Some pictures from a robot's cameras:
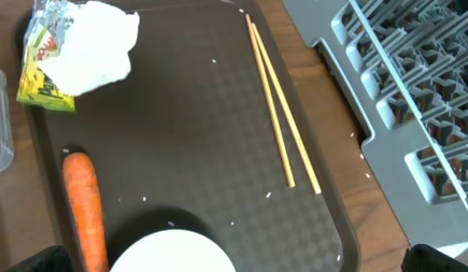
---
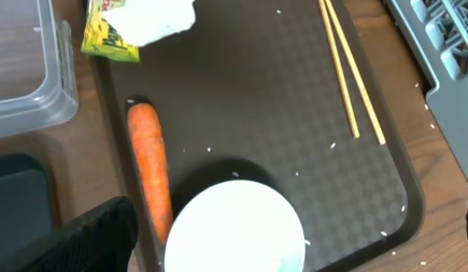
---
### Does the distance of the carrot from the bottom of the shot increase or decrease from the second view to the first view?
decrease

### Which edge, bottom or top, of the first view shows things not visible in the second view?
top

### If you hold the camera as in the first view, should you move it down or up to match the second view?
down

